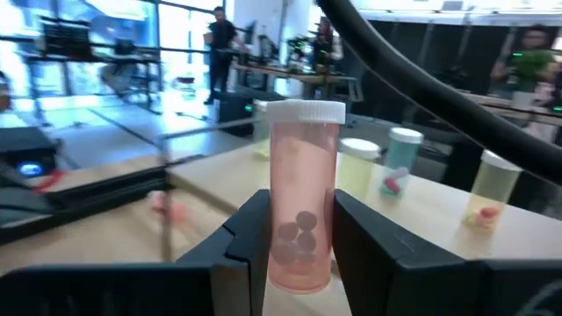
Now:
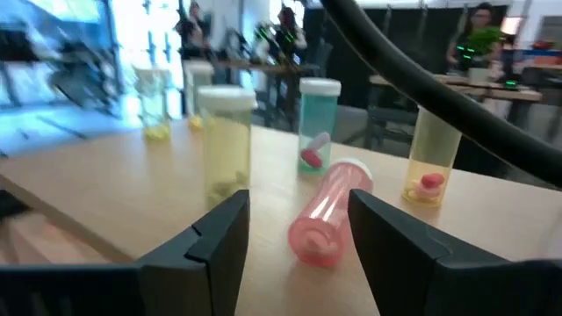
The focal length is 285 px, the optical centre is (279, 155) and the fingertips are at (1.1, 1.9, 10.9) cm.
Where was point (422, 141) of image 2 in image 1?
[484, 181]
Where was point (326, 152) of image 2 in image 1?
[404, 182]
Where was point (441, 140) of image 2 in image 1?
[498, 179]
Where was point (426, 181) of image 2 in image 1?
[485, 212]
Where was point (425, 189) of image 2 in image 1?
[483, 217]
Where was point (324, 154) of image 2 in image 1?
[402, 183]
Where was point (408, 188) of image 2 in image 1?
[469, 215]
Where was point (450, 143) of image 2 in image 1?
[504, 182]
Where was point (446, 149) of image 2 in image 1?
[501, 187]
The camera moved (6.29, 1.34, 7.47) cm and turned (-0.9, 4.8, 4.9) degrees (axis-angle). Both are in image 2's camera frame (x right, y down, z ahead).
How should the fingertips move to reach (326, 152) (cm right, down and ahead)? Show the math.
Same point in image 1: (404, 182)
Lens distortion: small
Without the rotation = (404, 182) rotated by (0.9, -4.8, -4.9) degrees = (378, 167)
Disparity in x = 378 - 326 = 52 px
Pixels from centre = 378 - 279 = 99 px
Depth = (focal length * move right - pixels from centre * move ahead) / disparity = (285 * 6.29 - 99 * 7.47) / 52 = (1792.65 - 739.53) / 52 = 1053.12 / 52 = 20.3 cm
Right of the camera = (x - centre x) * depth / focal length = (326 - 279) * 20.3 / 285 = 3.3 cm
Down from the camera = (y - centre y) * depth / focal length = (152 - 155) * 20.3 / 285 = -0.2 cm
Offset = (right, down, depth) - fingertips = (3.3, -0.2, 20.3) - (1.1, 1.9, 10.9) = (2.2, -2.1, 9.4) cm
If I closed now, would that point be between the fingertips? no
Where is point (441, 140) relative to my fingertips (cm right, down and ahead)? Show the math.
Same point in image 1: (498, 179)
Lens distortion: small, but there's too little parallax to triangulate reliably
Estimated depth ~ 15.0 cm
Right of the camera = (x - centre x) * depth / focal length = (441 - 279) * 15.0 / 285 = 8.5 cm
Down from the camera = (y - centre y) * depth / focal length = (140 - 155) * 15.0 / 285 = -0.8 cm
Offset = (right, down, depth) - fingertips = (8.5, -0.8, 15.0) - (1.1, 1.9, 10.9) = (7.4, -2.7, 4.1) cm
If I closed now, would that point be between the fingertips? no
